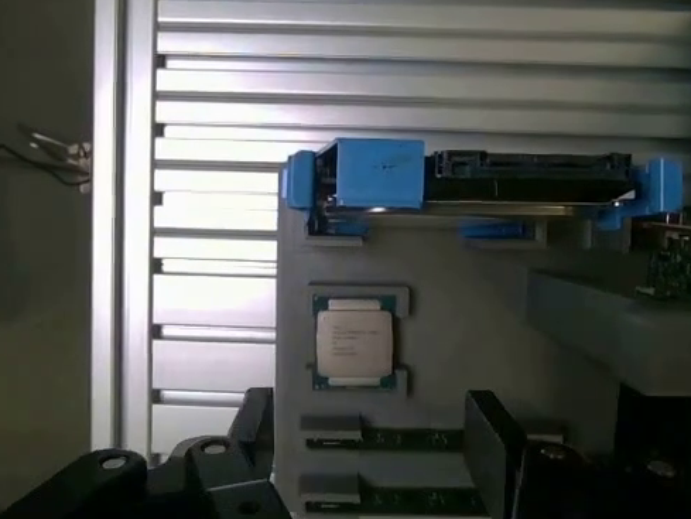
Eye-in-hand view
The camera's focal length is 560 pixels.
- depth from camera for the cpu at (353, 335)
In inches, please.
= 12.3
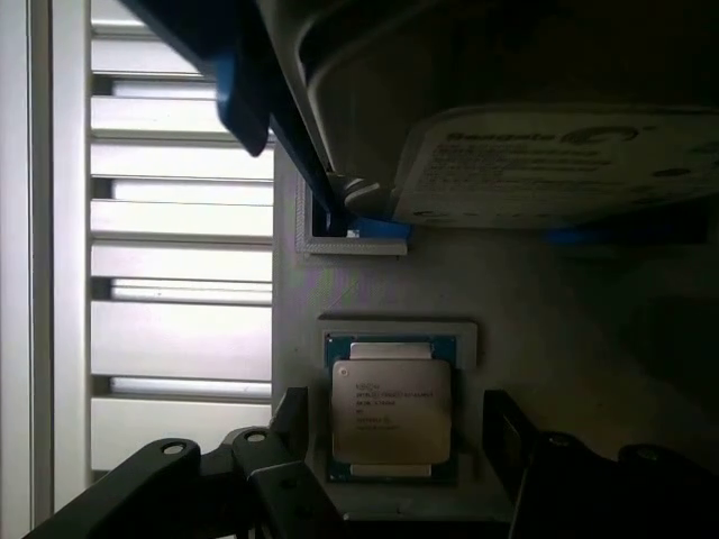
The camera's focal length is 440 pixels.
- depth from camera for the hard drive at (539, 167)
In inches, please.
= 2.6
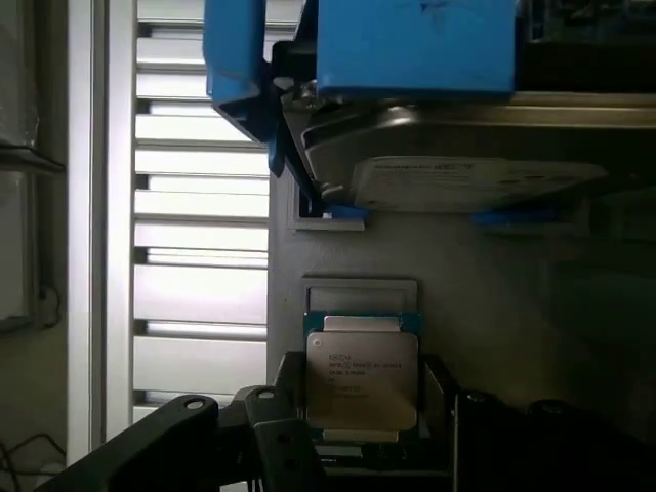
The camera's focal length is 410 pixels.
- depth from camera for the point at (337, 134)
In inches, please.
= 2.8
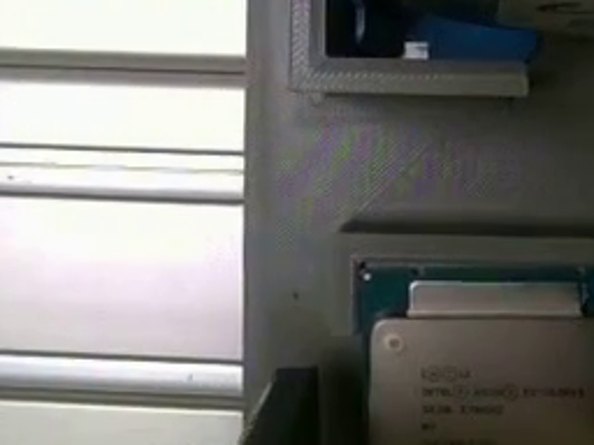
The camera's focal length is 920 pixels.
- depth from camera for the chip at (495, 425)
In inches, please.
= 6.0
